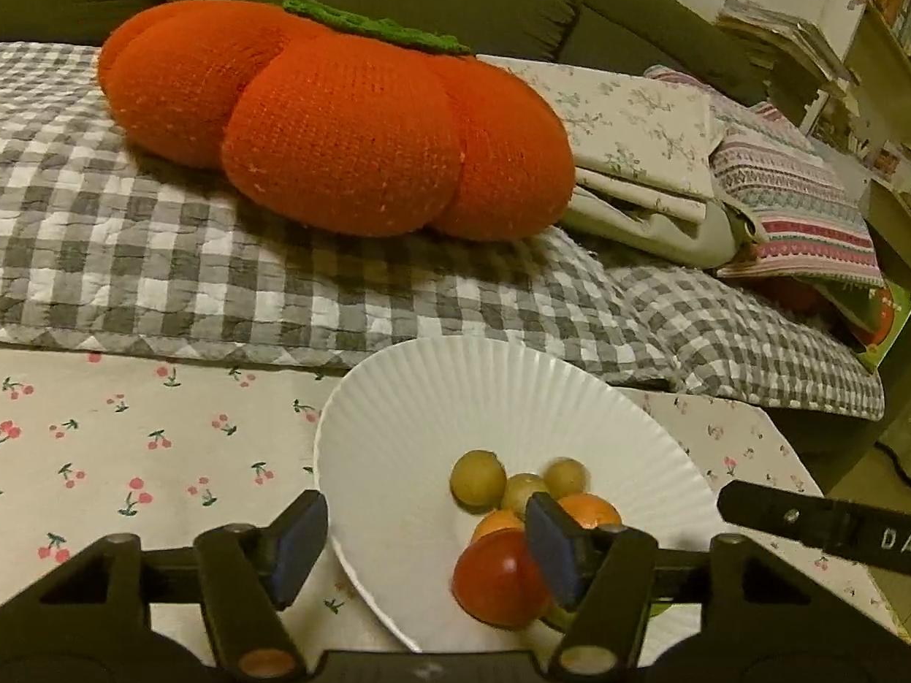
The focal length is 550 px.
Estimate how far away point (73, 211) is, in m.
0.24
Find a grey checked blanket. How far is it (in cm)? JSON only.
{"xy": [5, 215], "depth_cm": 21.5}
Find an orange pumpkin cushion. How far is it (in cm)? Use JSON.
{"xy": [359, 136], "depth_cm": 25.0}
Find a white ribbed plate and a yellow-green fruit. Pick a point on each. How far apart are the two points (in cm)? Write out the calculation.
White ribbed plate: pixel (419, 402), depth ≈ 26.7 cm
Yellow-green fruit: pixel (476, 478), depth ≈ 24.3 cm
Gap in the image plane ≈ 4.2 cm
Depth gap = 26.7 − 24.3 = 2.4 cm
Straight-line distance = √(gap in the image plane² + depth gap²) = √(4.2² + 2.4²) = 4.8 cm
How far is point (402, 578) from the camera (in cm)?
18.7
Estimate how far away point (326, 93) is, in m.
0.24
